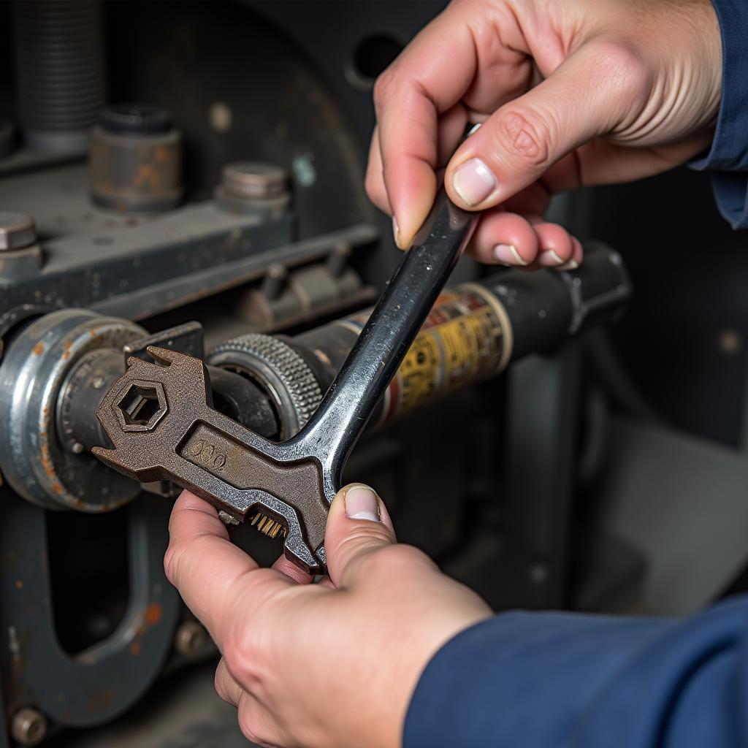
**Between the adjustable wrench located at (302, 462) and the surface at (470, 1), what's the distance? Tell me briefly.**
About 26.3 cm, straight-line.

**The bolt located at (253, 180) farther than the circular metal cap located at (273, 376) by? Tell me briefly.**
It's 16.0 cm farther away.

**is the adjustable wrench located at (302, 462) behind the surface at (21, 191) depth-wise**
No

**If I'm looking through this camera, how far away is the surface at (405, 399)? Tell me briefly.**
67.7 cm, roughly.

